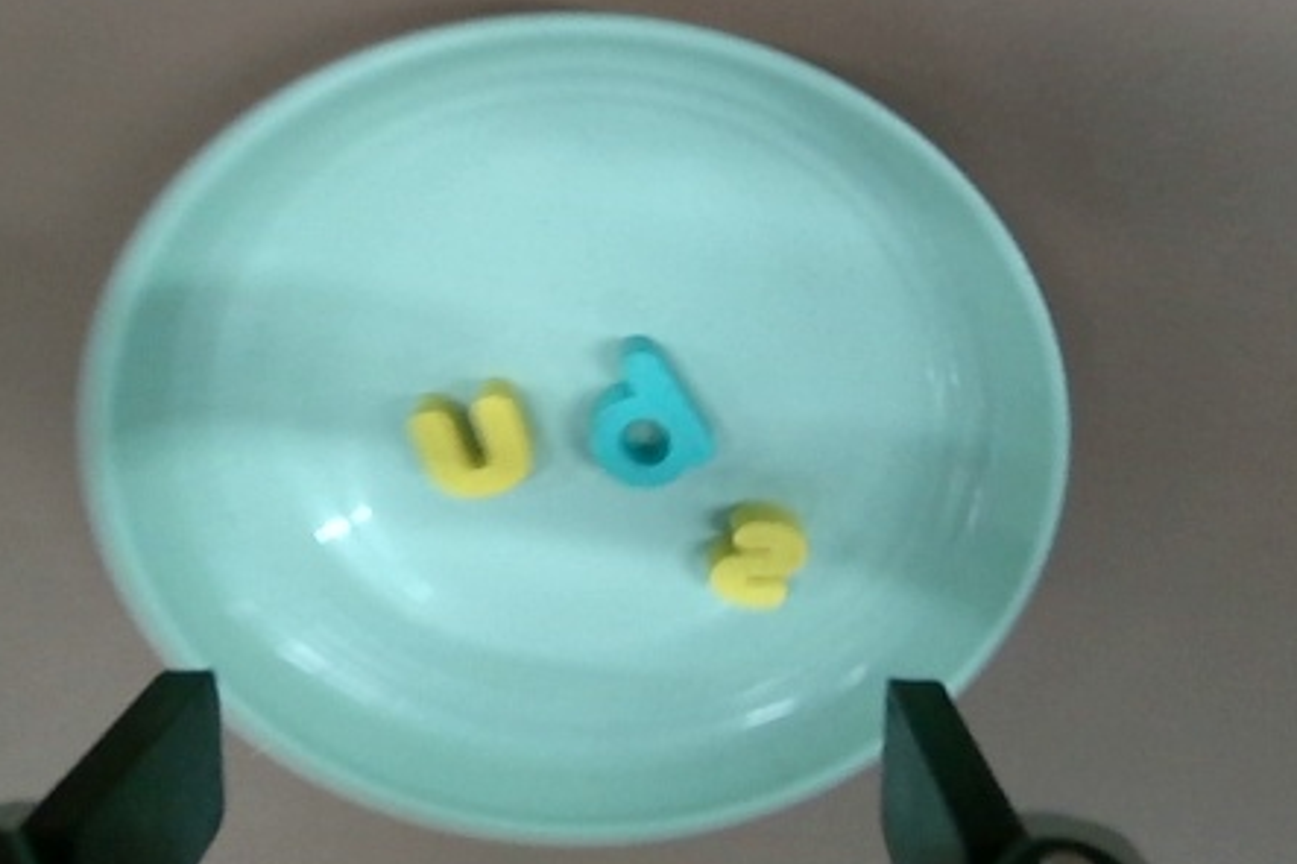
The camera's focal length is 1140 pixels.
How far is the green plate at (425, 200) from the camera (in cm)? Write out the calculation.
Real size ≈ 19.7 cm
Opposite edges: (80, 430), (1067, 430)
Size in pixels = 1067 - 80 = 987 px
Depth = focal length · real size / size in pixels = 1140 · 19.7 / 987 = 22.8 cm
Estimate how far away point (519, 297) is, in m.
0.24
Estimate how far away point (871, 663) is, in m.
0.27
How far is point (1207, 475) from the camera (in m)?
0.27
